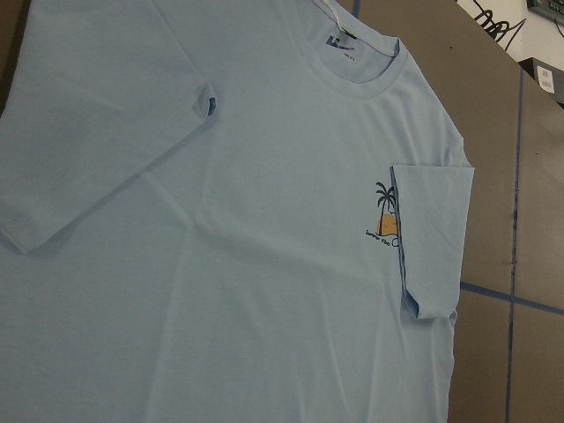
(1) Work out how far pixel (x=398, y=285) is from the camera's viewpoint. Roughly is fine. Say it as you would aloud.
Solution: forty-six centimetres
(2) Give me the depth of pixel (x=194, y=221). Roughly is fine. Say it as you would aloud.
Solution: thirty-two centimetres
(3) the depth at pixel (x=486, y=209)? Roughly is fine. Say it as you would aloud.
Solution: sixty centimetres
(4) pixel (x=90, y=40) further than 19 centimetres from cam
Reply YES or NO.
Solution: YES
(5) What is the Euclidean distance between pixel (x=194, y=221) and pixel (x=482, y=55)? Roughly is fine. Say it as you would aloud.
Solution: fifty-five centimetres
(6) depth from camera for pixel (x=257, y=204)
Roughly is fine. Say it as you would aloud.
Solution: thirty-six centimetres
